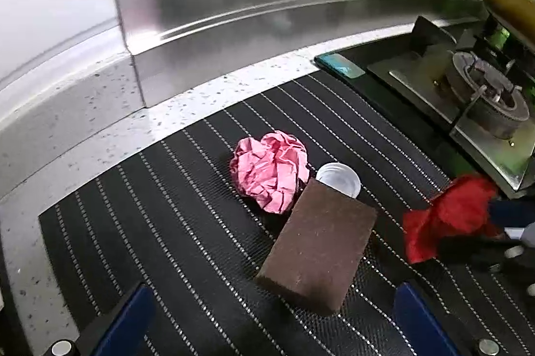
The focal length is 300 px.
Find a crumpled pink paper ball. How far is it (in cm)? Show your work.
Location: (270, 171)
Opposite edges: (236, 146), (301, 188)
Apparent span = √((301 - 236)² + (188 - 146)²) = 77 px
Physical span ≈ 4.9 cm
Distance = focal length · physical span / apparent span = 300 · 4.9 / 77 = 19.1 cm
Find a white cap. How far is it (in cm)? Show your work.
Location: (340, 179)
Opposite edges: (320, 167), (360, 187)
Apparent span = √((360 - 320)² + (187 - 167)²) = 45 px
Physical span ≈ 3.2 cm
Distance = focal length · physical span / apparent span = 300 · 3.2 / 45 = 21.3 cm
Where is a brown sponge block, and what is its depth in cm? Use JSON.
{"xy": [320, 244], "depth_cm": 16.4}
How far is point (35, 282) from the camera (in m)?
0.153
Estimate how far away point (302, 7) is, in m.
0.263
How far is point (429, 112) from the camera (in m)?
0.262
